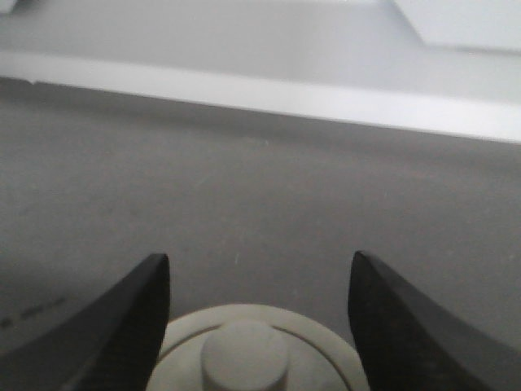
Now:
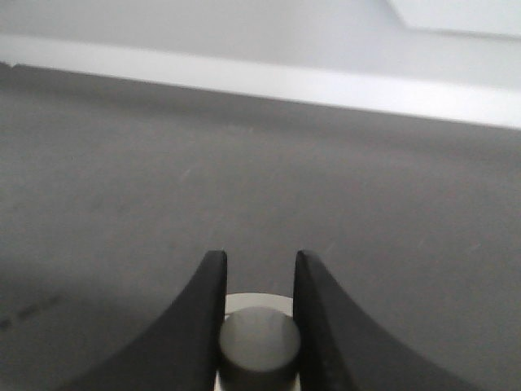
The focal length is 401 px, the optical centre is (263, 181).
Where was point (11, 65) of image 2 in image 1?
[32, 82]
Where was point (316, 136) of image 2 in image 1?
[332, 149]
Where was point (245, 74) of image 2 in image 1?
[260, 90]
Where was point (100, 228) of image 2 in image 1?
[111, 231]
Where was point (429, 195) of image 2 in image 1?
[454, 206]
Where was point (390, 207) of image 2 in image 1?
[414, 217]
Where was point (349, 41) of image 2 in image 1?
[366, 56]
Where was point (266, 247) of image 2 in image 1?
[285, 253]
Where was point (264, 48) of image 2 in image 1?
[280, 64]
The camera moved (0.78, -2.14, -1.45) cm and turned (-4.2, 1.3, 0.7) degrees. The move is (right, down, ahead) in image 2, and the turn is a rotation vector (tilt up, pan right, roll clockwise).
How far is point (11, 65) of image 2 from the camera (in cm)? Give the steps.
In image 1: (32, 82)
Lens distortion: small
With the camera's turn undone = (32, 82) rotated by (4.2, -1.3, -0.7) degrees = (13, 52)
Disparity in y = 52 - 65 = -13 px
Pixels from centre = 52 - 181 = -129 px
Depth = (focal length * move down - pixels from centre * move ahead) / disparity = (401 * (-2.14) - (-129) * (-1.45)) / (-13) = (-858.14 - 187.05) / (-13) = -1045.19 / (-13) = 80.4 cm
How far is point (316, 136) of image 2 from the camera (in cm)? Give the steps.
In image 1: (332, 149)
Lens distortion: small
With the camera's turn undone = (332, 149) rotated by (4.2, -1.3, -0.7) degrees = (323, 119)
Disparity in y = 119 - 136 = -17 px
Pixels from centre = 119 - 181 = -62 px
Depth = (focal length * move down - pixels from centre * move ahead) / disparity = (401 * (-2.14) - (-62) * (-1.45)) / (-17) = (-858.14 - 89.9) / (-17) = -948.04 / (-17) = 55.8 cm
